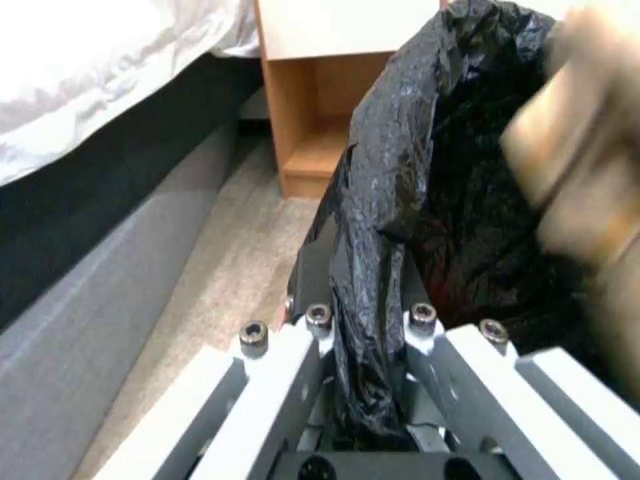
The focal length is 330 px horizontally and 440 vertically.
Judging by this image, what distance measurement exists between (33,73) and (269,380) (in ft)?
1.42

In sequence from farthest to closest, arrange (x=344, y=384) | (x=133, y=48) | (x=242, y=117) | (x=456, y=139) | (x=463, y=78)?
(x=242, y=117), (x=133, y=48), (x=456, y=139), (x=463, y=78), (x=344, y=384)

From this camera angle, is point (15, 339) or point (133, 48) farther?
point (133, 48)

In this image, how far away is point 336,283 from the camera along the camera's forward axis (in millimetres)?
101

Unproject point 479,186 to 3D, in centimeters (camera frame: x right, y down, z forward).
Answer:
(9.0, -2.2, 18.2)

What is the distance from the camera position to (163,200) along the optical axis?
640 mm

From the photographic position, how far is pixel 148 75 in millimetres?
498

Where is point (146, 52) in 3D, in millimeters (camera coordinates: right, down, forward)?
(-259, -210, 481)

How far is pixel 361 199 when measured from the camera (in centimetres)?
10.7

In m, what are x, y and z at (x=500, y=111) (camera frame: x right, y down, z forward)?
(0.091, -0.049, 0.163)

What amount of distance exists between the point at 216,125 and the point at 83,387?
477 mm

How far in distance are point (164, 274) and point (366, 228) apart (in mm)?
636

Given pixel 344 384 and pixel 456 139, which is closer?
pixel 344 384

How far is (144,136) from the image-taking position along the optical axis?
550 mm

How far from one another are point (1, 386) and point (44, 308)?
7.8 centimetres

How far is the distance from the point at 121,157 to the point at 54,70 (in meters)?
0.15

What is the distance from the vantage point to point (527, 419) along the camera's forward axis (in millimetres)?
62

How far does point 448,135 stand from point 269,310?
1.680 ft

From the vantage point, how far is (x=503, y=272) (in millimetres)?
194

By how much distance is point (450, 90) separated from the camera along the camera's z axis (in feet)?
0.45

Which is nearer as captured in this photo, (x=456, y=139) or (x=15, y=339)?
(x=456, y=139)

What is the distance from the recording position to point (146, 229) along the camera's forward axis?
58.7 cm

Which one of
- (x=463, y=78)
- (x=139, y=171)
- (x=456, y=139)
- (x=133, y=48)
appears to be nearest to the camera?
(x=463, y=78)
